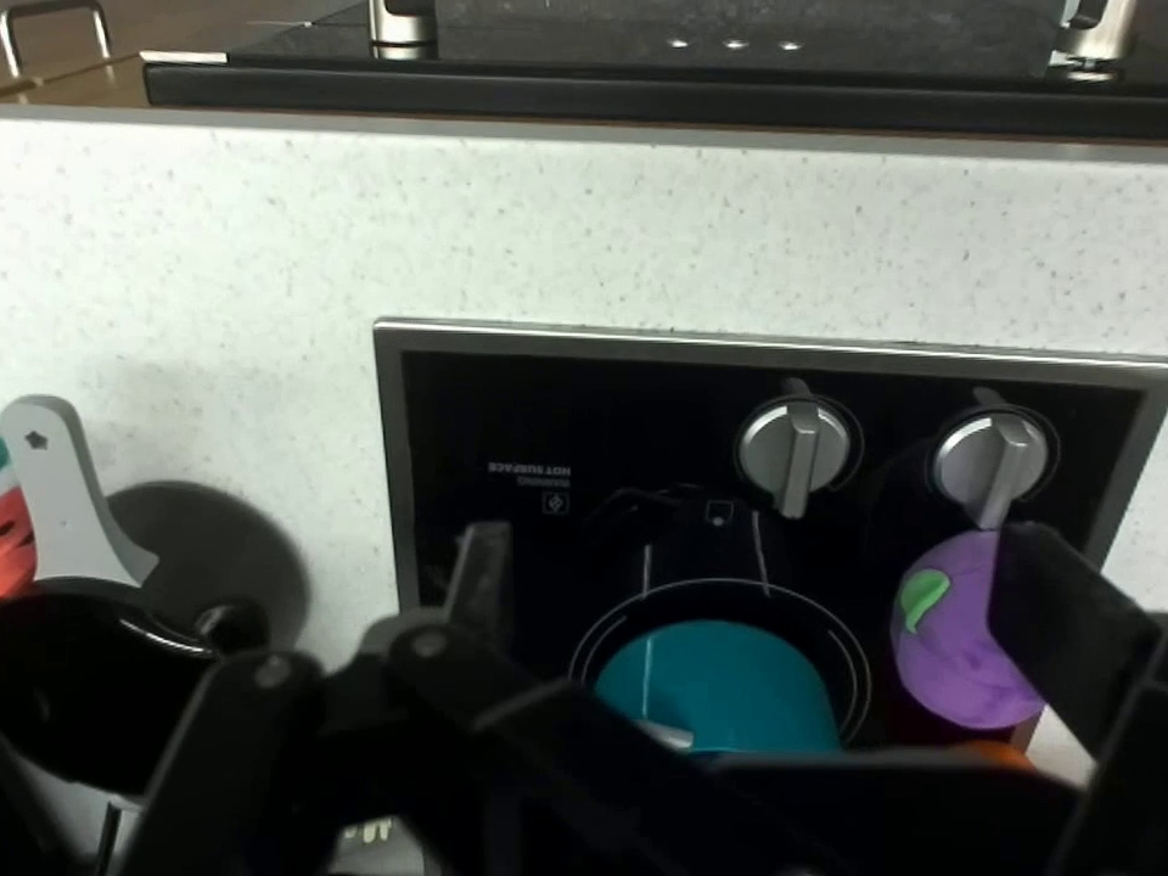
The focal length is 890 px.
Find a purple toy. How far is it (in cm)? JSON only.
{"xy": [964, 679], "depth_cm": 33.2}
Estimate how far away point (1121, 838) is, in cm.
7.4
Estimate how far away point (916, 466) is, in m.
0.36
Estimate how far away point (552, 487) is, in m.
0.38
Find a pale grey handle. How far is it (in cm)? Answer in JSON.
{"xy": [88, 549], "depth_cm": 32.1}
